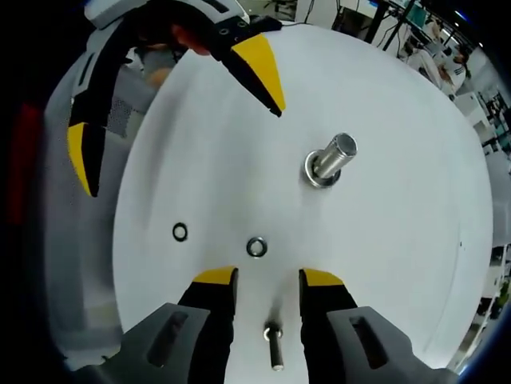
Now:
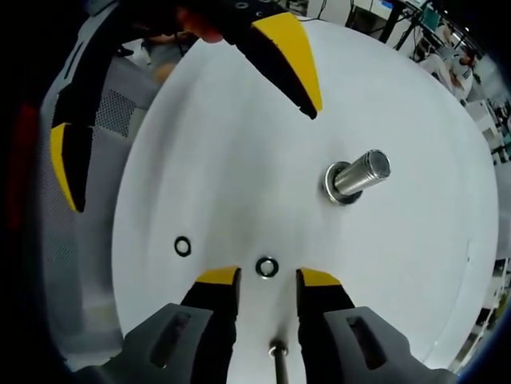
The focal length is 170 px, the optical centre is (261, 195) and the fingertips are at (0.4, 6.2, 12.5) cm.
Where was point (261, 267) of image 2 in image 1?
[252, 248]
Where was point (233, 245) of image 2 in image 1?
[226, 231]
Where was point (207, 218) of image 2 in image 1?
[202, 205]
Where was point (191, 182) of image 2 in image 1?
[186, 175]
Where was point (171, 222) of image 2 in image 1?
[169, 211]
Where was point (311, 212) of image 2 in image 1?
[295, 196]
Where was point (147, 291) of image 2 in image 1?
[147, 279]
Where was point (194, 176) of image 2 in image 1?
[189, 170]
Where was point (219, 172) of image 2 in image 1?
[211, 165]
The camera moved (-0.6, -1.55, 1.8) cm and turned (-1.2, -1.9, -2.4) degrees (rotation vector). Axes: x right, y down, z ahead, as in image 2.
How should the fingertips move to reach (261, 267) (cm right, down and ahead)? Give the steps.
Same point in image 1: (252, 248)
Lens distortion: too large to triangulate
Depth by eye: about 13.5 cm
Right of the camera: about 0.0 cm
Down from the camera: about 6.1 cm
Offset = (right, down, depth) - fingertips = (0.0, 6.1, 13.5) - (0.4, 6.2, 12.5) = (-0.4, -0.1, 1.0) cm
Between the fingers? maybe
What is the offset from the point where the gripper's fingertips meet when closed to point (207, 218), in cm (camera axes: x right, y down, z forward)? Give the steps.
Same point in image 1: (202, 205)
Lens distortion: small
Without the rotation = (202, 205) rotated by (1.2, 1.9, 2.4) degrees = (208, 199)
Disparity in y = 199 - 218 = -19 px
Pixels from centre = 199 - 195 = 4 px
Depth = (focal length * move down - pixels from centre * move ahead) / disparity = (170 * (-1.55) - 4 * 1.8) / (-19) = (-263.5 - 7.2) / (-19) = -270.7 / (-19) = 14.2 cm
Right of the camera: about -4.7 cm
Down from the camera: about 2.0 cm
Offset = (right, down, depth) - fingertips = (-4.7, 2.0, 14.2) - (0.4, 6.2, 12.5) = (-5.1, -4.2, 1.7) cm
Between the fingers? no
